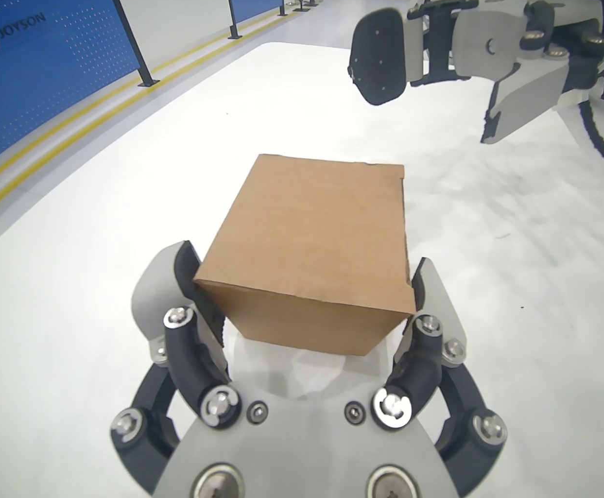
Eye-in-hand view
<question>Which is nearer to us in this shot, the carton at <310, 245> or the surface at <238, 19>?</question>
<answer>the carton at <310, 245></answer>
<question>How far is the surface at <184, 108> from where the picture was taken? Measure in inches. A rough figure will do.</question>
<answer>13 inches</answer>
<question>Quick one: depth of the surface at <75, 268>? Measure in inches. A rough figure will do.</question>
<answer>7 inches</answer>
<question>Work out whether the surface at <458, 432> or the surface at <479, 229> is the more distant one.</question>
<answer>the surface at <479, 229></answer>
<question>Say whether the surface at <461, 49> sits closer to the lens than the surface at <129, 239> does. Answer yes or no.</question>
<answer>yes</answer>
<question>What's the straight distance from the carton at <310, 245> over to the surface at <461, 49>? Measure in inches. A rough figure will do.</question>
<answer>7 inches</answer>
